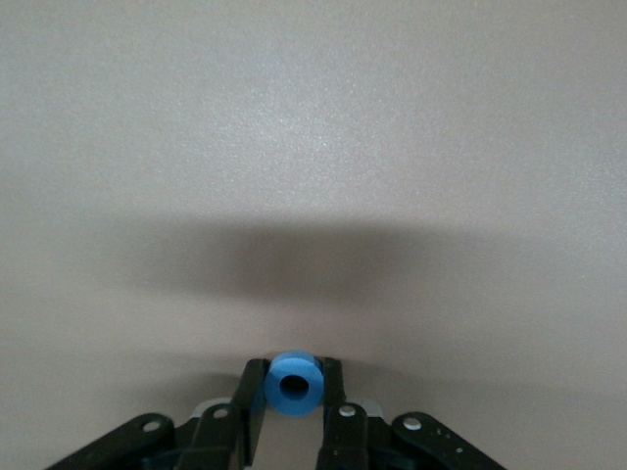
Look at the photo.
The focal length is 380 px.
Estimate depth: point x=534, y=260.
I'd say 15.6cm.
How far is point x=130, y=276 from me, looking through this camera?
About 15.3cm from the camera.
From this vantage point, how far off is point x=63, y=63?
Approximately 14.4cm.
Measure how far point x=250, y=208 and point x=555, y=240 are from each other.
That's roughly 12.6cm.
